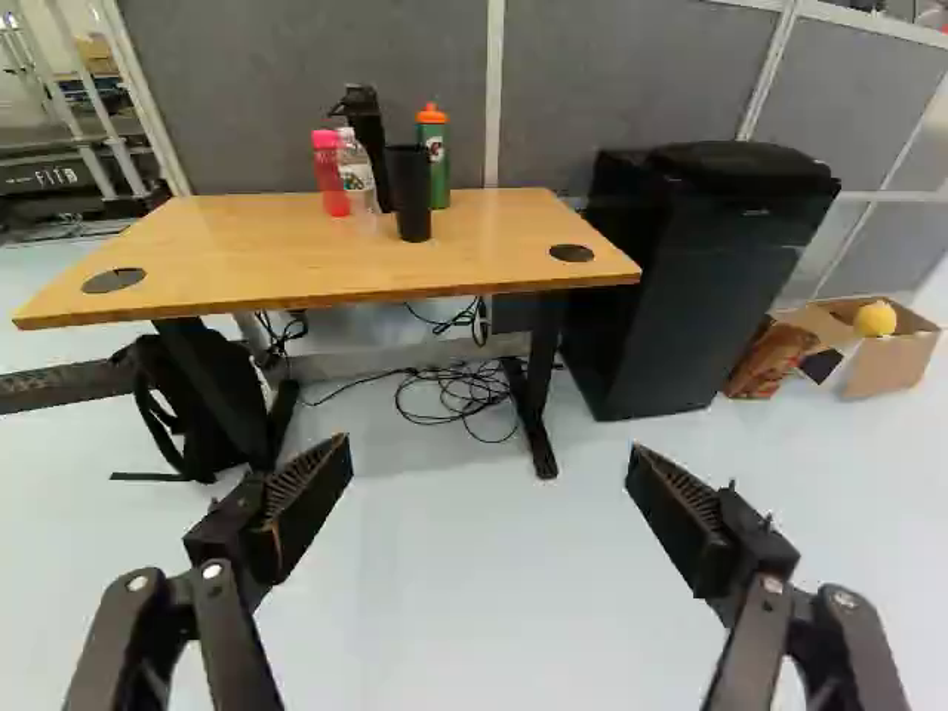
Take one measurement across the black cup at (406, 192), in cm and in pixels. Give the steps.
True size: about 7.4 cm
Opposite edges: (392, 194), (430, 191)
Size in the image = sqrt((430 - 392)^2 + (194 - 191)^2) = 38 px
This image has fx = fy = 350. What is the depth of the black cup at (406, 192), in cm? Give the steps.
Distance from the camera = focal length * true size / size in the image = 350 * 7.4 / 38 = 68.2 cm
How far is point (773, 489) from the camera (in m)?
1.15
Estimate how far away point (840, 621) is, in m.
0.09
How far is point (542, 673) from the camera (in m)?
0.74
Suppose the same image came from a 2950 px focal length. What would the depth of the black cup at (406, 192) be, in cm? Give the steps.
Distance from the camera = focal length * true size / size in the image = 2950 * 7.4 / 38 = 574.5 cm
